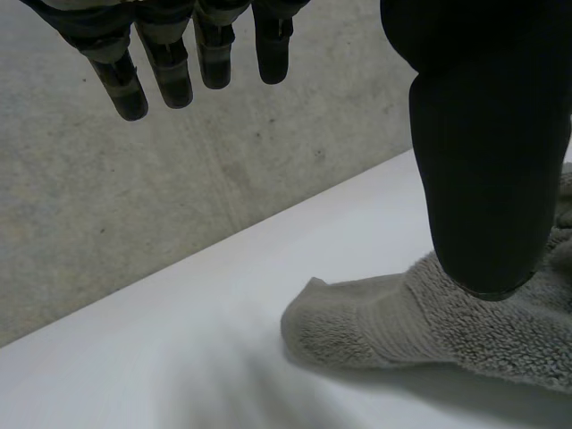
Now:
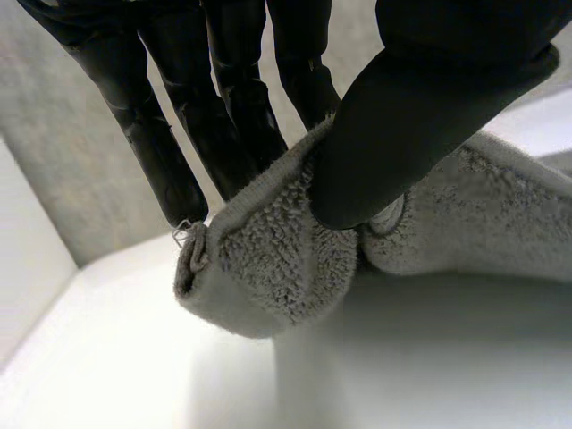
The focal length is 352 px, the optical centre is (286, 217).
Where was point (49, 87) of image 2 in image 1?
out of view
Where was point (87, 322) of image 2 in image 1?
out of view
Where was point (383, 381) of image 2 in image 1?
out of view
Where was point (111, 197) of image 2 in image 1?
out of view
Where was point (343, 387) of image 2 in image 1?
out of view
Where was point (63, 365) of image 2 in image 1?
out of view
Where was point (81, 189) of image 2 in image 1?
out of view
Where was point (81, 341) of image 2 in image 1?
out of view
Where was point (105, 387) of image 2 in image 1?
out of view
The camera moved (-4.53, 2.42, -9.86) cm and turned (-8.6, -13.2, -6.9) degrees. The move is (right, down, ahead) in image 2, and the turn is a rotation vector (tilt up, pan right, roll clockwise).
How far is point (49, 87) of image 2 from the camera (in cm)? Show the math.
Match in image 1: out of view, so can't triangulate
Depth by eye: about 59.8 cm
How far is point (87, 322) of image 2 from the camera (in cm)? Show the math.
Match in image 1: out of view, so can't triangulate
Depth by eye: about 46.5 cm
